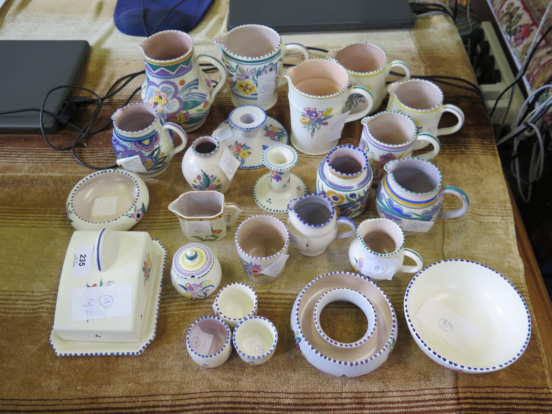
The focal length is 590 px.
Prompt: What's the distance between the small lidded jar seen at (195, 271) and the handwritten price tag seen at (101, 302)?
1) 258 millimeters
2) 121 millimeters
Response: 2) 121 millimeters

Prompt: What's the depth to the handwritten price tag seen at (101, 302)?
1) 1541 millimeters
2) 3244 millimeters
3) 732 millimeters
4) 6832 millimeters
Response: 3) 732 millimeters

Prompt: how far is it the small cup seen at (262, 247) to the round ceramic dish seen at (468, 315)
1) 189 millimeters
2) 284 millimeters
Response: 2) 284 millimeters

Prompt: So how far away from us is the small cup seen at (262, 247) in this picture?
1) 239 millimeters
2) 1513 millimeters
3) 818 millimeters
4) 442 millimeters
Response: 3) 818 millimeters

